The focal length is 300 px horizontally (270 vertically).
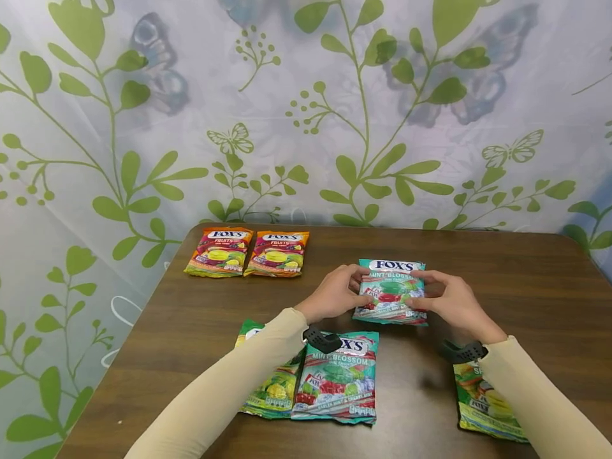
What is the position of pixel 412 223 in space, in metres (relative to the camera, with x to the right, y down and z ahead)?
(0.281, -0.018, 0.769)

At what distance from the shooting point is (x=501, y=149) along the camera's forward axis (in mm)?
593

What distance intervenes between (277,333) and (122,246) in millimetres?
461

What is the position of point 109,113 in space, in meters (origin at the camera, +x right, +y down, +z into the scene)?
(-0.370, -0.245, 0.595)

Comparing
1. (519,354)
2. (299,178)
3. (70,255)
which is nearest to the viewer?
(519,354)

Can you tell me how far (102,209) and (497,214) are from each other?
0.91 meters

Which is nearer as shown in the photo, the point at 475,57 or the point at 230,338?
the point at 475,57

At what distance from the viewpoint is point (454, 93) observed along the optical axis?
1.659 feet

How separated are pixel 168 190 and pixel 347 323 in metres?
0.56

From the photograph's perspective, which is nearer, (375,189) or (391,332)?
(391,332)

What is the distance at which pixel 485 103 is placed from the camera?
51.2 cm

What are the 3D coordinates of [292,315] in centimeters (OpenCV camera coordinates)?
(-2.0, 14.5, 45.6)

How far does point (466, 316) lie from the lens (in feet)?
1.42

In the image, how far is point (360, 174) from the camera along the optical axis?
27.13 inches

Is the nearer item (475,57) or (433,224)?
(475,57)

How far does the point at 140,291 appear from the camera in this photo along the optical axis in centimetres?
74.4

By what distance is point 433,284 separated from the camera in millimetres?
567

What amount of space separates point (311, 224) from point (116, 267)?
1.590ft

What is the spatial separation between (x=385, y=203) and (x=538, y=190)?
0.35 m

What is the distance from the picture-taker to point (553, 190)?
0.66 metres

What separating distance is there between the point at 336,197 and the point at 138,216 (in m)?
0.48

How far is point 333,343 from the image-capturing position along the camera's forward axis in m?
0.46

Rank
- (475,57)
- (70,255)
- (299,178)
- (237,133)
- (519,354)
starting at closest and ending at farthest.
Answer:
(519,354) < (475,57) < (70,255) < (237,133) < (299,178)
